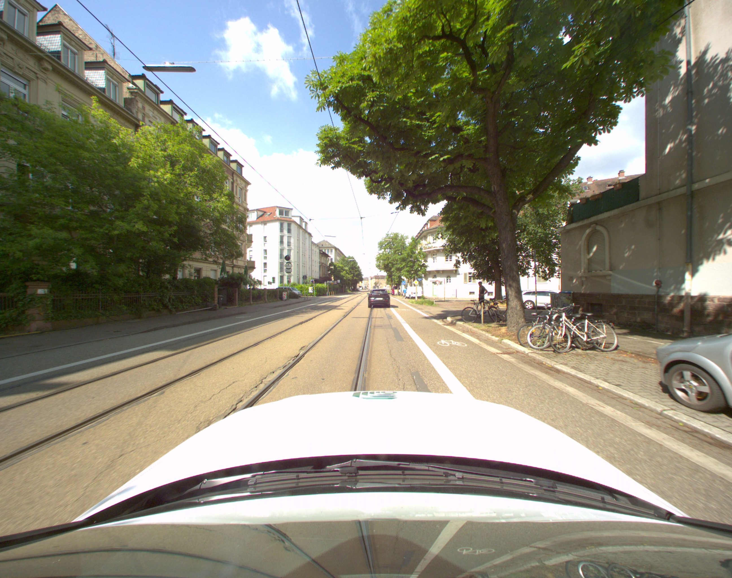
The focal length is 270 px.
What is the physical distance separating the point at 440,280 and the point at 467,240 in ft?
93.5

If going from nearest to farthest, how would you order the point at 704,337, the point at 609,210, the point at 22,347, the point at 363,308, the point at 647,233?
the point at 704,337, the point at 22,347, the point at 647,233, the point at 609,210, the point at 363,308

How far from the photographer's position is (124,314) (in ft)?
41.1

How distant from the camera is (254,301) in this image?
26.2 m

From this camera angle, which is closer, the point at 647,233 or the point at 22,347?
the point at 22,347

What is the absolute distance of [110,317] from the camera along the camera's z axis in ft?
38.9

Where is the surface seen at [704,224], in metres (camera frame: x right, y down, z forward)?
(8.82, -1.65, 7.25)

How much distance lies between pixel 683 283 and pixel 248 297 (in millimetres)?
25866

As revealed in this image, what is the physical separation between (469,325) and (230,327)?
9.62 m

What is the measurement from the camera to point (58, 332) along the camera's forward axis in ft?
30.8

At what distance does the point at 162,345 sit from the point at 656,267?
14.9m

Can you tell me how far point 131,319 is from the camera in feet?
41.7

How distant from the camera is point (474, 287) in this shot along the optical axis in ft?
135

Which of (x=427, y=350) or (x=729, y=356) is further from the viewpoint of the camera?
(x=427, y=350)

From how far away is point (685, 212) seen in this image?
7.57 meters

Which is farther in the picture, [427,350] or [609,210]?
[609,210]

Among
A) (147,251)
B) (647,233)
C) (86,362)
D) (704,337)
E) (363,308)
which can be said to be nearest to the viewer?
(704,337)

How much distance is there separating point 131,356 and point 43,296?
6463mm

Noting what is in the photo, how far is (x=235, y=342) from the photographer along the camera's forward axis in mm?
7883

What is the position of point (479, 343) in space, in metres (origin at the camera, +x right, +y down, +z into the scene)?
(3.09, 1.59, 7.82)

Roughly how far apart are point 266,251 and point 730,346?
59.6m

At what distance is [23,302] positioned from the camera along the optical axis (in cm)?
934

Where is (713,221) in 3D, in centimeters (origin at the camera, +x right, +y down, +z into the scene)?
(881, -167, 704)
